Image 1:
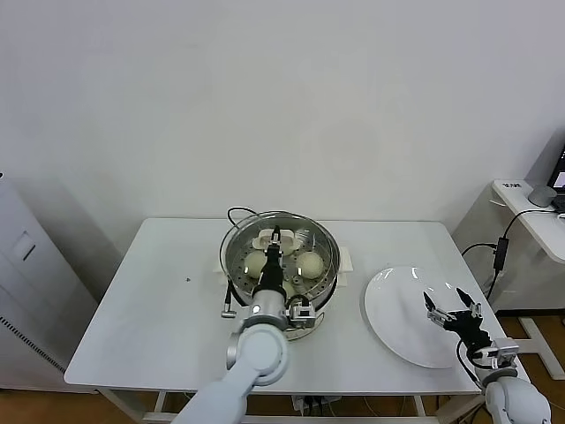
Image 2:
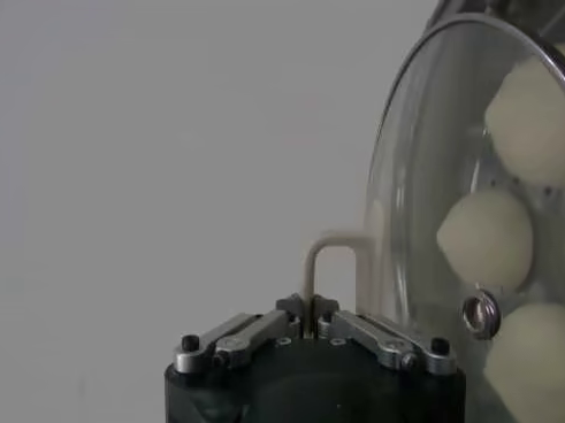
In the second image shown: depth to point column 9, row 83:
514 mm.
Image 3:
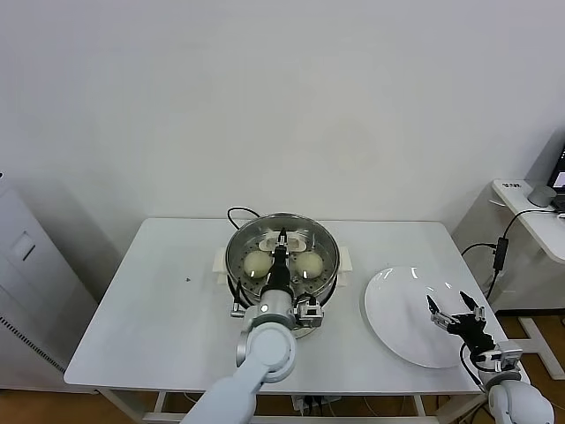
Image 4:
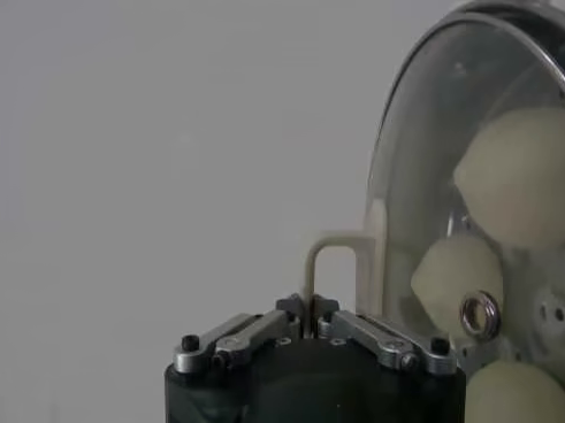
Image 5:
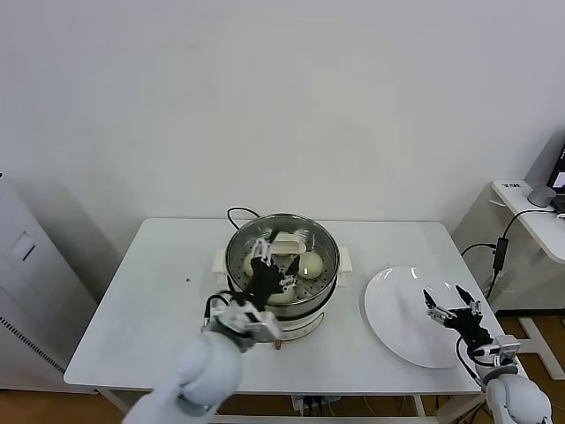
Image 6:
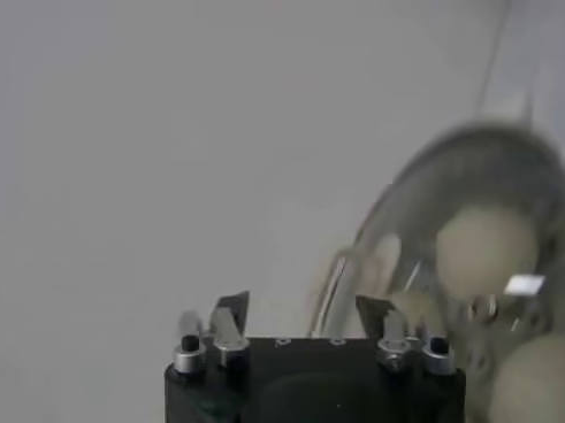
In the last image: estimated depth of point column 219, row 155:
577 mm.
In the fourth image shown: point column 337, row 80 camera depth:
521 mm.
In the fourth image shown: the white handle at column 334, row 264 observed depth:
526 mm.
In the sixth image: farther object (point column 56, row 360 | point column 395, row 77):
Point column 395, row 77.
